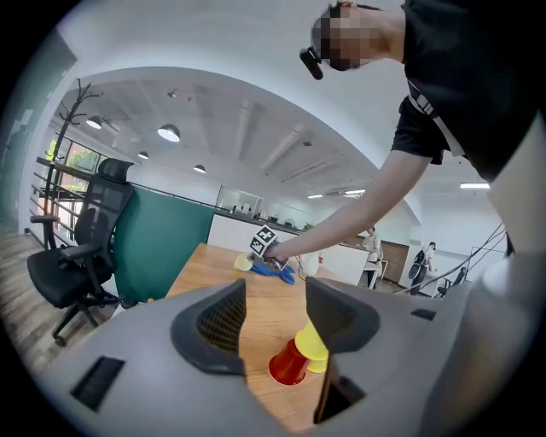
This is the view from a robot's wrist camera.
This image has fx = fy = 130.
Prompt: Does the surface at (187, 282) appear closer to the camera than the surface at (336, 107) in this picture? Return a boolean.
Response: True

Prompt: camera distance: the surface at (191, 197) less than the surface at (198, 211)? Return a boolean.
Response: False

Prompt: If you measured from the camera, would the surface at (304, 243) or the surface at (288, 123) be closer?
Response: The surface at (304, 243)

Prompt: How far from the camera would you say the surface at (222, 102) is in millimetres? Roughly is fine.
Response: Approximately 2359 millimeters

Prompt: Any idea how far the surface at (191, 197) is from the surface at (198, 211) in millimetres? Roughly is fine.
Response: Approximately 5304 millimeters

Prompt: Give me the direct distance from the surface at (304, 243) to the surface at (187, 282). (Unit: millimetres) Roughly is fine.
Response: Approximately 398 millimeters

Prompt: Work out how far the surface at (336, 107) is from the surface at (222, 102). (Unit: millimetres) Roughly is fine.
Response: Approximately 2740 millimeters

